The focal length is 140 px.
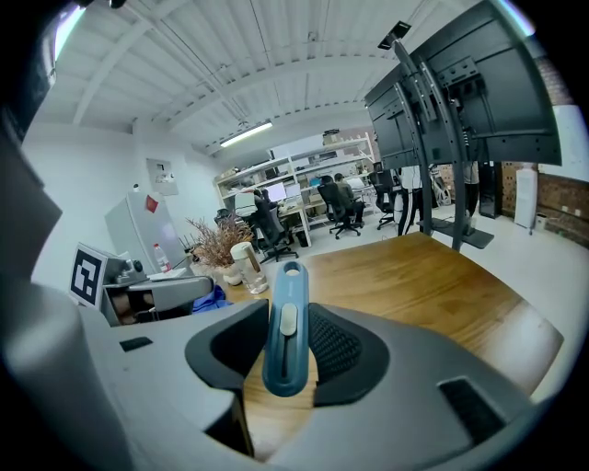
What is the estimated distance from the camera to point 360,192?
2671mm

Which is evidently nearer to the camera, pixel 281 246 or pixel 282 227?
pixel 282 227

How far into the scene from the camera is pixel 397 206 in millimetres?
1340

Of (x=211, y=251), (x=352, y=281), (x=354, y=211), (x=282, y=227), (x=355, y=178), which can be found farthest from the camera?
(x=355, y=178)

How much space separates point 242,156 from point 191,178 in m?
1.47

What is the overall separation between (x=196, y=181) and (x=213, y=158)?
128.7cm

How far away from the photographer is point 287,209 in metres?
2.13

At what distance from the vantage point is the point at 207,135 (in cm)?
227.0

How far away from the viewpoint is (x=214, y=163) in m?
3.10

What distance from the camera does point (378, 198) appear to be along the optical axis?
76.91 inches

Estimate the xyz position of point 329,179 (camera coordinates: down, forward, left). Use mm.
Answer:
(-805, 1971, -533)

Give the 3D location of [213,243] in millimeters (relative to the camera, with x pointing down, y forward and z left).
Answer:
(33, 434, 268)

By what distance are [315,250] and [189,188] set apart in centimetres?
235.3

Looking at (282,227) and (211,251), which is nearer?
(211,251)

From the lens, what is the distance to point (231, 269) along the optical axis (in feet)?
1.50

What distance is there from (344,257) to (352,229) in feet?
6.31

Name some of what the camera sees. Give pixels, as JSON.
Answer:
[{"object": "wooden table", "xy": [433, 285]}, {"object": "blue utility knife", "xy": [282, 324]}]

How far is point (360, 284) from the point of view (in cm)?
32.2
